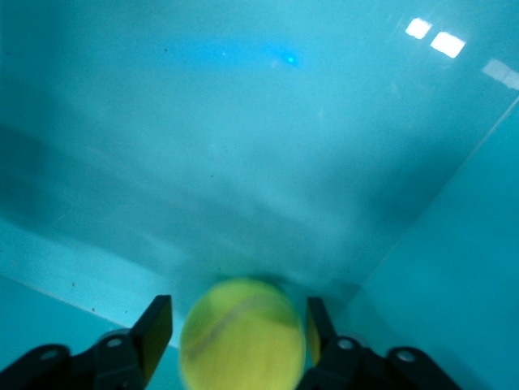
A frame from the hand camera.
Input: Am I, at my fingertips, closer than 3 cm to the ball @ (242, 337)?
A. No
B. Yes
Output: B
